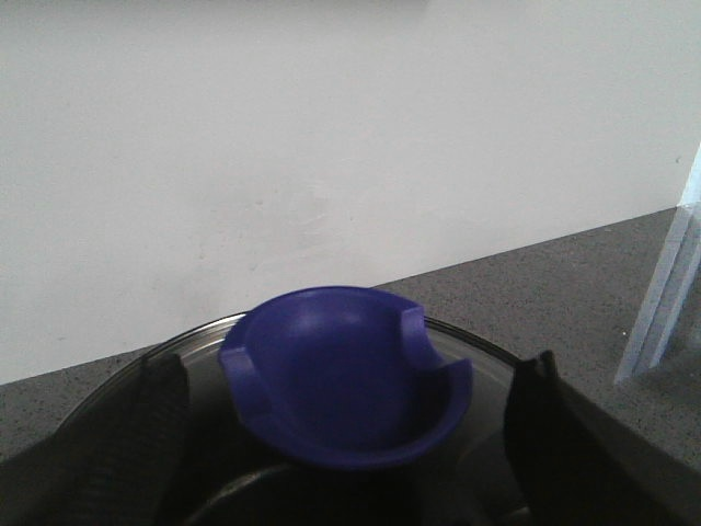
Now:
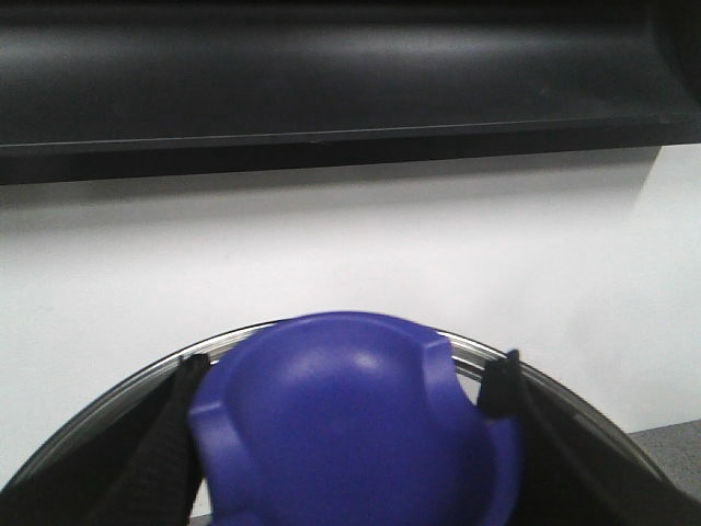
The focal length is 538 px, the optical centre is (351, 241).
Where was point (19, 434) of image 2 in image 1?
out of view
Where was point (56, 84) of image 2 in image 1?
out of view
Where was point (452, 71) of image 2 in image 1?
out of view
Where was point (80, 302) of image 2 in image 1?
out of view
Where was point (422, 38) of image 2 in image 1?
out of view
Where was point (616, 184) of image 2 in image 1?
out of view
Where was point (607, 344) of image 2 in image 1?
[400, 173]
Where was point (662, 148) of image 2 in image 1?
out of view
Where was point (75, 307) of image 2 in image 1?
out of view
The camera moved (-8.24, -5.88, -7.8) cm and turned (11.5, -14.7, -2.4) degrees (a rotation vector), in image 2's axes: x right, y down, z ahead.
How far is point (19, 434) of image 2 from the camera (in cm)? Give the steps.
Match in image 1: out of view, so can't triangulate
Depth by eye ≈ 40.2 cm
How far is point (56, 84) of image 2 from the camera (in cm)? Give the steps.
Match in image 1: out of view, so can't triangulate
Depth by eye ≈ 30.6 cm
